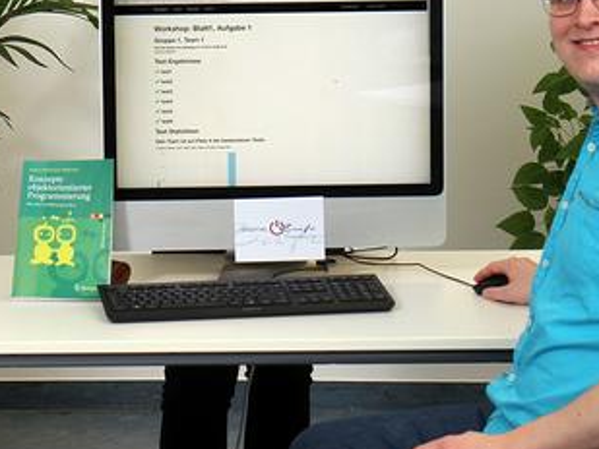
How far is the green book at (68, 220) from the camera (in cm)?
242.4
